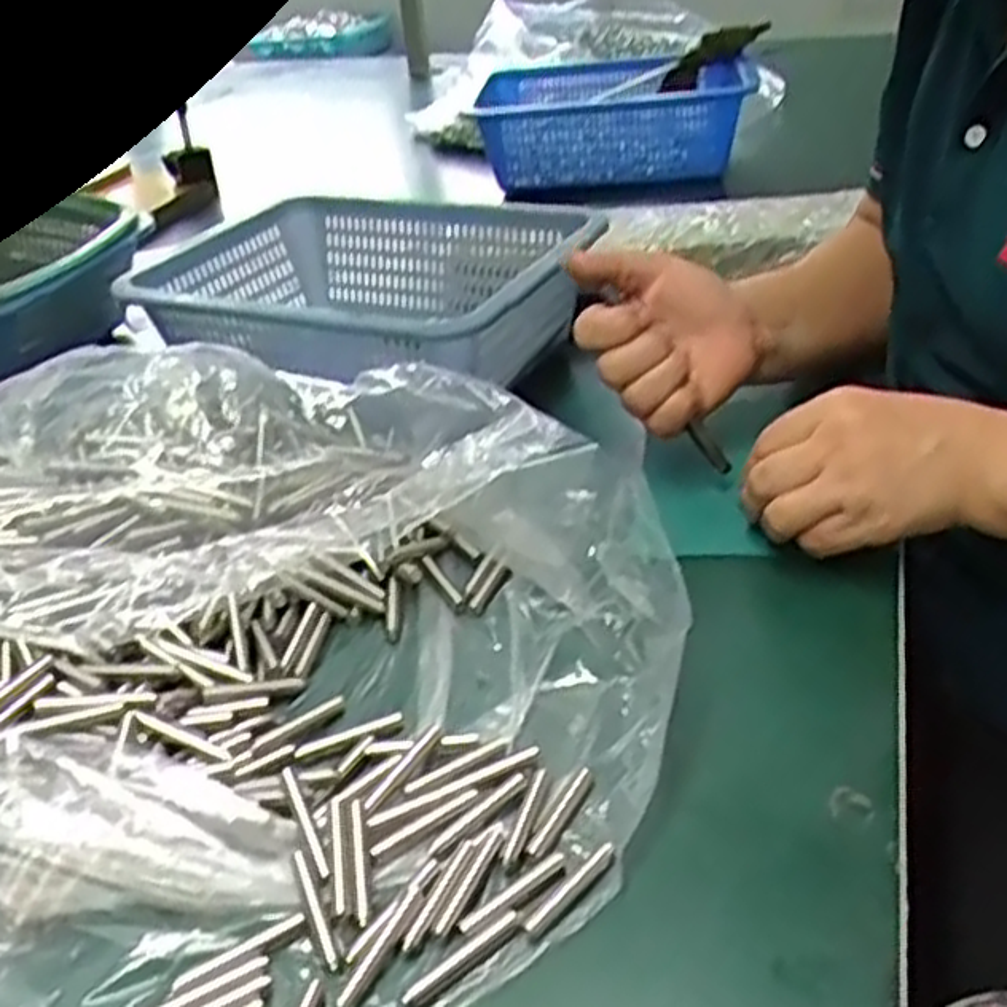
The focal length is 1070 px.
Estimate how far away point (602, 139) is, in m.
1.133
